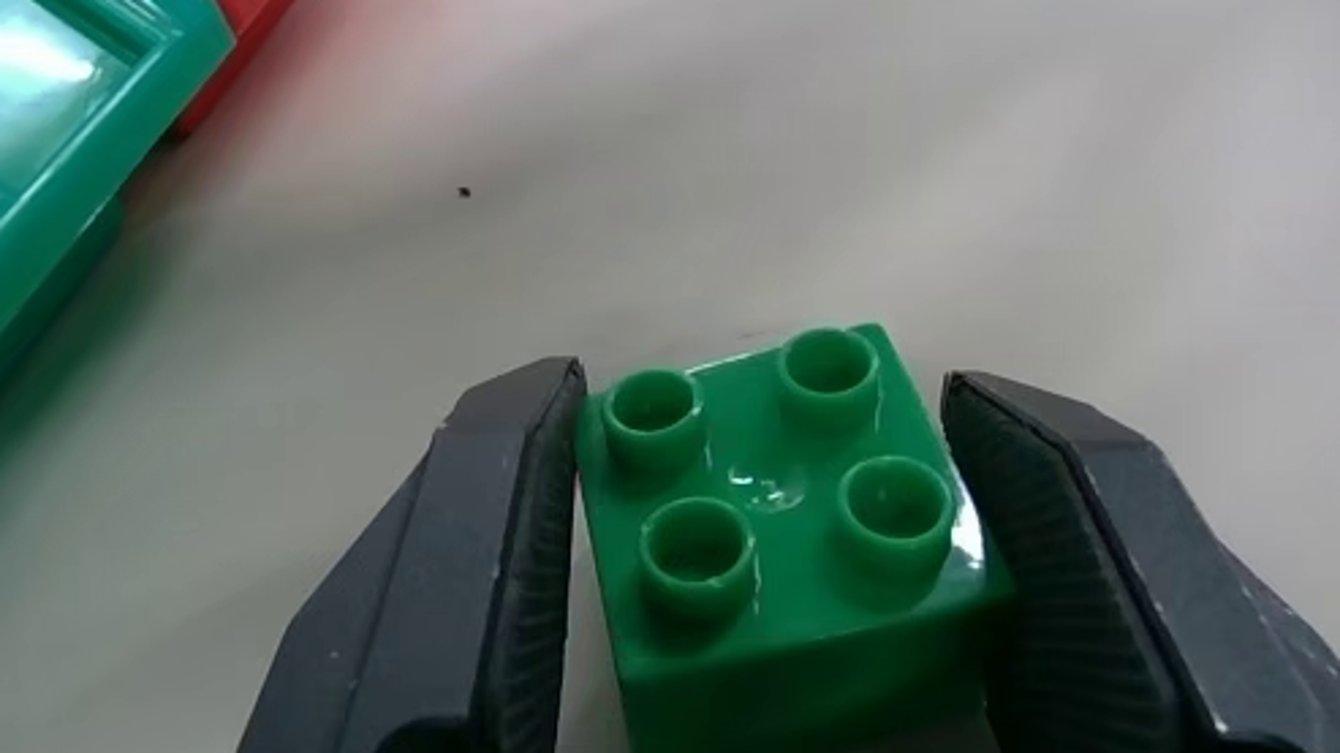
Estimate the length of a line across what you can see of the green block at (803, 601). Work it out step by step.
Physical size ≈ 3.7 cm
Edge pixels: (744, 354), (839, 748)
Size in the image = √((839 - 744)² + (748 - 354)²) = 405 px
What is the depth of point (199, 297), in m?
0.153
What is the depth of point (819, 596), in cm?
8.4
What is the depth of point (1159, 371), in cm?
11.7
